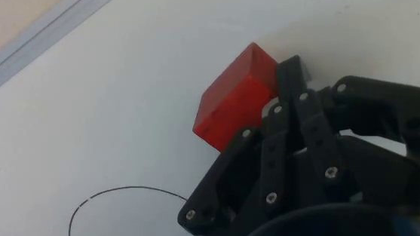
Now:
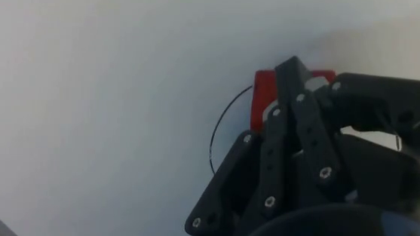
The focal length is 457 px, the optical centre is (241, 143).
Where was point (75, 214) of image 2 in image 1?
out of view
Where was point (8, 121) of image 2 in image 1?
out of view
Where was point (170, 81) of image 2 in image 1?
[19, 215]
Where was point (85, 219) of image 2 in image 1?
out of view
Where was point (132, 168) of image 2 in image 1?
out of view
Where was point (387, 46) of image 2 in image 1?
[161, 158]
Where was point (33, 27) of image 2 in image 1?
out of view
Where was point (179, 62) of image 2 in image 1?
[18, 201]
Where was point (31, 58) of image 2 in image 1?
out of view
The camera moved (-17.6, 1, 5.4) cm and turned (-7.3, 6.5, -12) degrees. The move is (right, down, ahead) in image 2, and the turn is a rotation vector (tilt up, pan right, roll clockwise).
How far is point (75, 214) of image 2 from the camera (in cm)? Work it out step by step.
Match in image 1: out of view, so can't triangulate
Depth by eye ≈ 39.3 cm
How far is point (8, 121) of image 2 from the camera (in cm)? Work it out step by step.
Match in image 1: out of view, so can't triangulate
Depth by eye ≈ 33.0 cm
